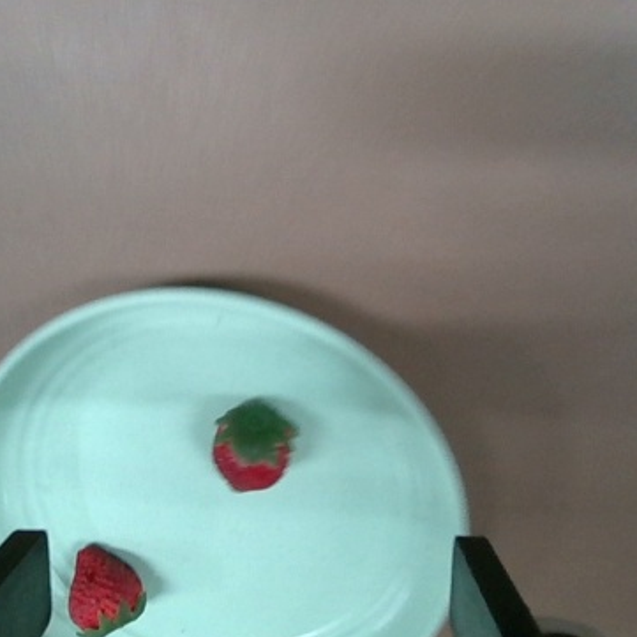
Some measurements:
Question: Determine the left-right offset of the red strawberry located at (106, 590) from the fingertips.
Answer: left by 6.8 centimetres

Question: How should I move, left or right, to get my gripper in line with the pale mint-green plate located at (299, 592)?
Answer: right

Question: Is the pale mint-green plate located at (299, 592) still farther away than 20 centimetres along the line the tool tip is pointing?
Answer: no

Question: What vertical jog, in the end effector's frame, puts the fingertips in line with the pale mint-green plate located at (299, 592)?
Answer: down by 6.7 centimetres

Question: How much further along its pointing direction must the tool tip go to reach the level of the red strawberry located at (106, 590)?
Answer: approx. 11.3 centimetres

